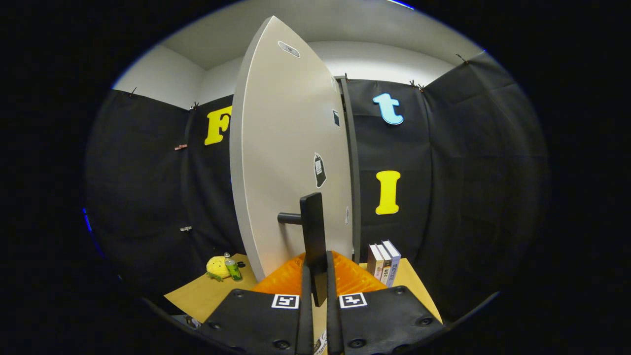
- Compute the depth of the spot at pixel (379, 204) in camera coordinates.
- About 895mm.
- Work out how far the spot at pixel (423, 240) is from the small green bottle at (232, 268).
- About 1200mm.
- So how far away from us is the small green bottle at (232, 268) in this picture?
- About 610mm.
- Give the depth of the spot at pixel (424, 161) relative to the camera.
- About 847mm.
